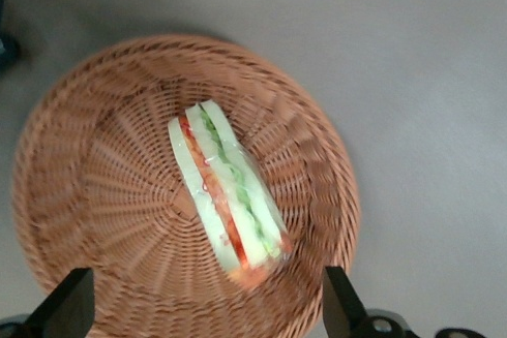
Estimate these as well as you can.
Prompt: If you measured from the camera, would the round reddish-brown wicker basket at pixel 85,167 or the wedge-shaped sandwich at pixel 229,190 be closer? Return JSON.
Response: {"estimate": "wedge-shaped sandwich"}

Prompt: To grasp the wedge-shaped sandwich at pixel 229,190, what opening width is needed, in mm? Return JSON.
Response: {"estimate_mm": 53}

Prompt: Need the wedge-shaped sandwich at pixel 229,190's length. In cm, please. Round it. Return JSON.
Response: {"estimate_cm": 15}

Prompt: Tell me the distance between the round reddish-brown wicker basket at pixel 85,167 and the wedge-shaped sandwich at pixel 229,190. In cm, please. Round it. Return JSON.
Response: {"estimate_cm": 15}

